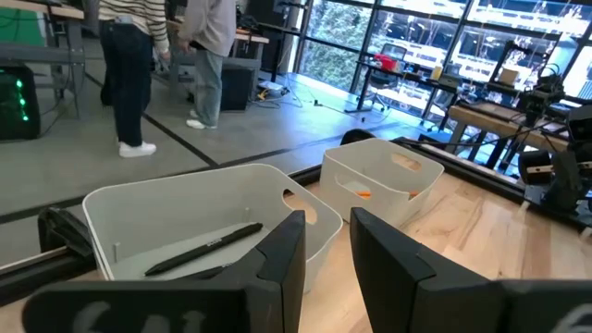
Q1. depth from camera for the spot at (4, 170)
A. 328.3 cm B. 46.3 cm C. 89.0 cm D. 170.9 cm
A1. D.

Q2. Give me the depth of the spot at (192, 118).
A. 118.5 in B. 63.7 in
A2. A.

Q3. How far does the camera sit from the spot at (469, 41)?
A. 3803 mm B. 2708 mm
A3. A.

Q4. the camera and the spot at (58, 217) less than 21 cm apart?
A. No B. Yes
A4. A.

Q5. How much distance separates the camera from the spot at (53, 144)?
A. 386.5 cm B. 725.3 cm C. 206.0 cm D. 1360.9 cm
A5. C.

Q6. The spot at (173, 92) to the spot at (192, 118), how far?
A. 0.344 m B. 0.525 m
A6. B.

